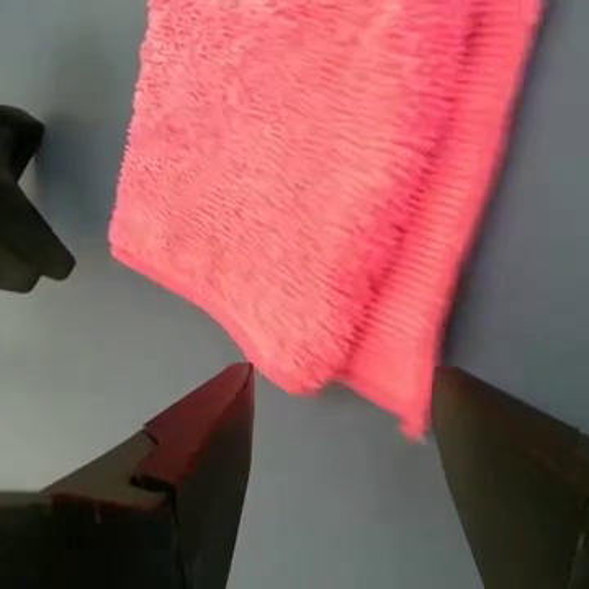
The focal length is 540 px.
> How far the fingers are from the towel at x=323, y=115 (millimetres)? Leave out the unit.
68
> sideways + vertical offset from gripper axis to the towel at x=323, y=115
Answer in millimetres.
2 to the left / 51 up
